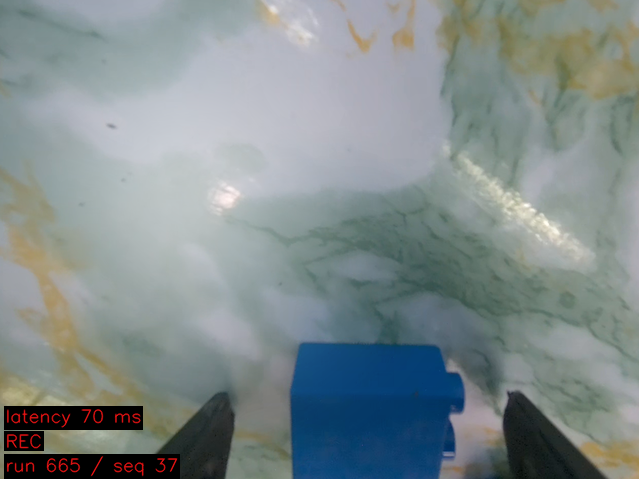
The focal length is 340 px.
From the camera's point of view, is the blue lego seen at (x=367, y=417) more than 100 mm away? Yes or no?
no
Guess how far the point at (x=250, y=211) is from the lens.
about 83 mm
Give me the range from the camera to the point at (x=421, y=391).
about 82 mm
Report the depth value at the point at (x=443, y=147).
about 73 mm
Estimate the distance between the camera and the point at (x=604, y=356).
about 92 mm
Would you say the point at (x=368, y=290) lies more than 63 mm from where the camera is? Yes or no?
yes
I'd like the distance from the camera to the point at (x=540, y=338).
about 91 mm
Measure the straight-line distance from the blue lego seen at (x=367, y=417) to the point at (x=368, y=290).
about 28 mm
